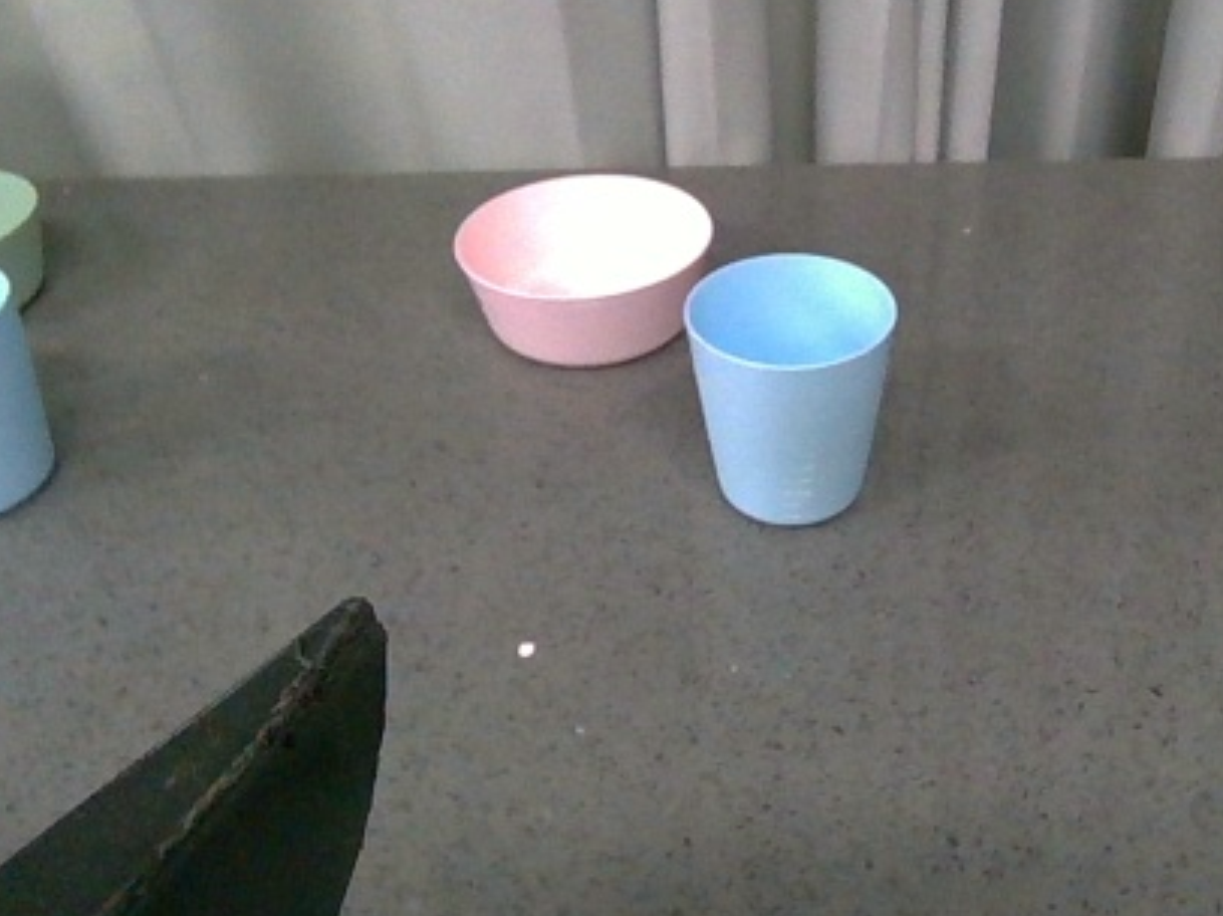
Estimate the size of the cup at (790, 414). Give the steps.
Real size ≈ 10.3 cm
Edges: (790, 254), (790, 522)
Apparent size = 522 - 254 = 268 px
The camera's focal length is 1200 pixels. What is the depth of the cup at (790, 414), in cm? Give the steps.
Depth = focal length · real size / apparent size = 1200 · 10.3 / 268 = 46.1 cm
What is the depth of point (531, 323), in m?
0.530
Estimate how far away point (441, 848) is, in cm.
34.3
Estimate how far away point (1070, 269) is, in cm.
62.0
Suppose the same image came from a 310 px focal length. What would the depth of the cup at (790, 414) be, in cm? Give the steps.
Depth = focal length · real size / apparent size = 310 · 10.3 / 268 = 11.9 cm
